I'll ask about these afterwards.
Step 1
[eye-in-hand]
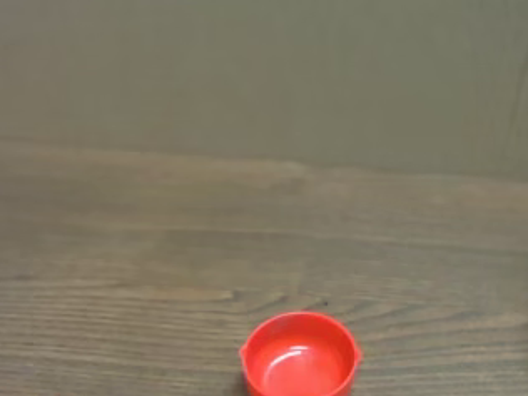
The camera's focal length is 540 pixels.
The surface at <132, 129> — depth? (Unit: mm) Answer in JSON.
{"result_mm": 644}
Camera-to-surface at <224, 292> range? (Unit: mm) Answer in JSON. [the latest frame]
{"result_mm": 403}
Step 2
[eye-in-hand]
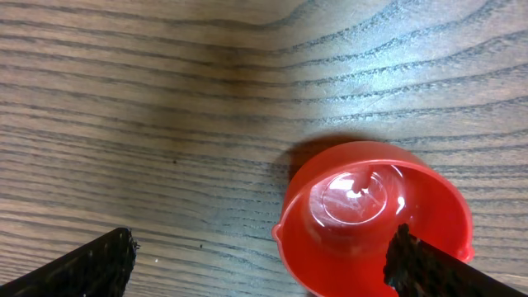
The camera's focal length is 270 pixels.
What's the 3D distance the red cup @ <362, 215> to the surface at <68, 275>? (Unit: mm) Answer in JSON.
{"result_mm": 108}
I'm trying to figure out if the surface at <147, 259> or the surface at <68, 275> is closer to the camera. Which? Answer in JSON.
{"result": "surface at <68, 275>"}
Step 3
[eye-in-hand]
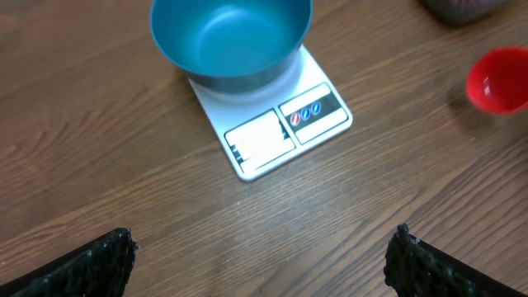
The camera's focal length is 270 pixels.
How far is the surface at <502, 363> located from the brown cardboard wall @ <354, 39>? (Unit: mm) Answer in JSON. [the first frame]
{"result_mm": 356}
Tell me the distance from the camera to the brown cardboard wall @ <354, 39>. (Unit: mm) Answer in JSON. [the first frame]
{"result_mm": 553}
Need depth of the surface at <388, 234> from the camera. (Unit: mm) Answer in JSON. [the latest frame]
{"result_mm": 286}
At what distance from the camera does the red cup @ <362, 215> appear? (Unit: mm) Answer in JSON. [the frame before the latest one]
{"result_mm": 121}
